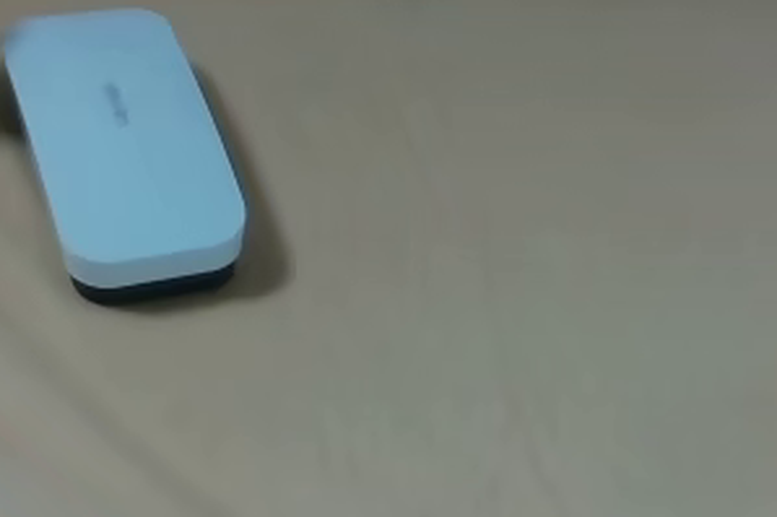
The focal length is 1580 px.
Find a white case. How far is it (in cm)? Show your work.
Position in the image: (118, 123)
Endpoints: (39, 177), (213, 123)
Size in pixels = sqrt((213 - 39)**2 + (177 - 123)**2) = 182 px
True size ~ 6.1 cm
Depth = focal length * true size / size in pixels = 1580 * 6.1 / 182 = 53.0 cm
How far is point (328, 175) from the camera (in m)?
0.572
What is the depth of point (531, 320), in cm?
53.4
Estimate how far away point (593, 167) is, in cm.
59.2
